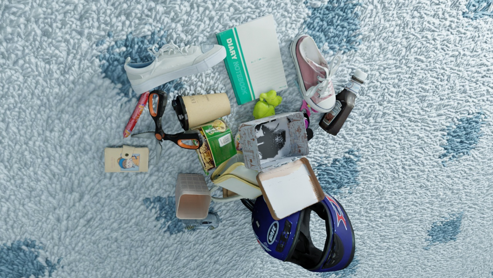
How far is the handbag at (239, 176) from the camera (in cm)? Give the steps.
Edges: (225, 160), (255, 198)
Real size across the line of sight: about 14.0 cm
Size in the image = sqrt((255 - 225)^2 + (198 - 160)^2) = 48 px
Focal length: about 350 px
Distance = focal length * real size / size in the image = 350 * 14.0 / 48 = 102.1 cm
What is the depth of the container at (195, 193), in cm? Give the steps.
Edges: (193, 173), (193, 219)
Real size across the line of sight: about 13.2 cm
Size in the image = 219 - 173 = 46 px
Distance = focal length * real size / size in the image = 350 * 13.2 / 46 = 100.4 cm
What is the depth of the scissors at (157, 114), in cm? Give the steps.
Edges: (150, 92), (199, 148)
Real size across the line of sight: about 18.7 cm
Size in the image = sqrt((199 - 150)^2 + (148 - 92)^2) = 74 px
Distance = focal length * real size / size in the image = 350 * 18.7 / 74 = 88.4 cm
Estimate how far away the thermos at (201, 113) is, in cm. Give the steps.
Edges: (177, 115), (227, 96)
Real size across the line of sight: about 13.9 cm
Size in the image = sqrt((227 - 177)^2 + (115 - 96)^2) = 53 px
Distance = focal length * real size / size in the image = 350 * 13.9 / 53 = 91.8 cm
